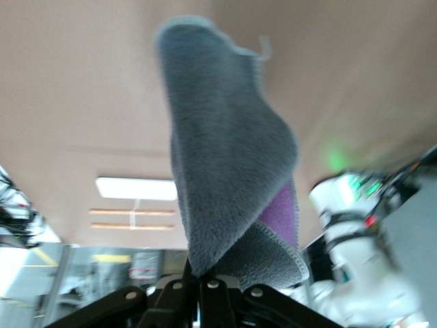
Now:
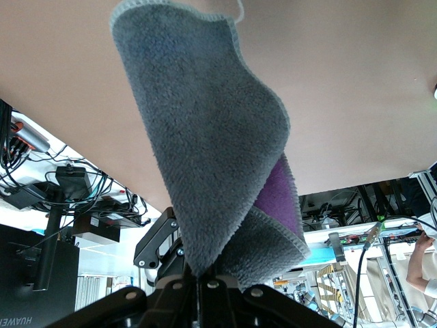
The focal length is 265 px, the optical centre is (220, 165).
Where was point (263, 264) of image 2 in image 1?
moved
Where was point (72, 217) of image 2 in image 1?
out of view
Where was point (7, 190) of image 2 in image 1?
out of view
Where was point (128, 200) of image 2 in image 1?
[24, 216]
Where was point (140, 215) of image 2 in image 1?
[31, 235]
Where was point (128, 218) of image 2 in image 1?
[15, 236]
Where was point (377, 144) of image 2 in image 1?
hidden
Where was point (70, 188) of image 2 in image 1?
out of view
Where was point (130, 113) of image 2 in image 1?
[69, 136]
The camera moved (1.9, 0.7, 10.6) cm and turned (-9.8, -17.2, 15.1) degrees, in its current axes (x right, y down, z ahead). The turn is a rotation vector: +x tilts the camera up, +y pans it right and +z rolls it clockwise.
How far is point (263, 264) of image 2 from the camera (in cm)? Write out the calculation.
Match in image 1: it moved, so can't triangulate
Depth ≈ 15.8 cm
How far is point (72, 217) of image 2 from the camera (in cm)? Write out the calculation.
Match in image 1: out of view, so can't triangulate
Depth ≈ 110.4 cm
